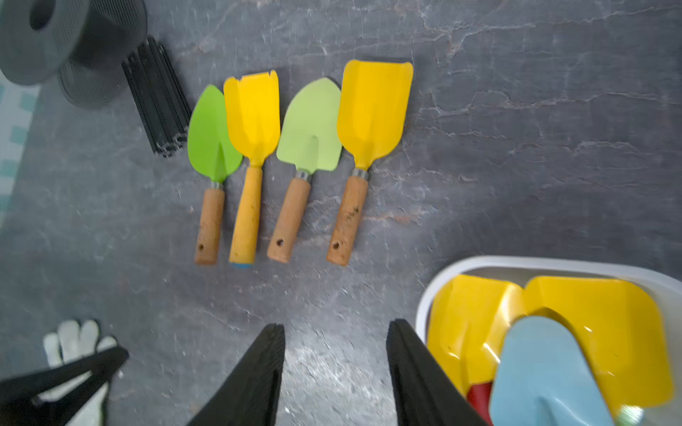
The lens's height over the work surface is 24.6 centimeters.
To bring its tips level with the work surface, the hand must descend 15.0 centimeters.
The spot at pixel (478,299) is 2.8 centimeters above the work surface.
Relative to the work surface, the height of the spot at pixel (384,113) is 1.6 centimeters.
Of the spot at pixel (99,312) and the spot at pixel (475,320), the spot at pixel (475,320) is higher.
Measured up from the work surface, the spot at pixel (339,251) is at 3.1 centimeters.
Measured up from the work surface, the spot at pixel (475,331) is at 2.0 centimeters.
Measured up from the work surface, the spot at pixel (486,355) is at 1.7 centimeters.
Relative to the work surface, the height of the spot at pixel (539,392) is 1.9 centimeters.
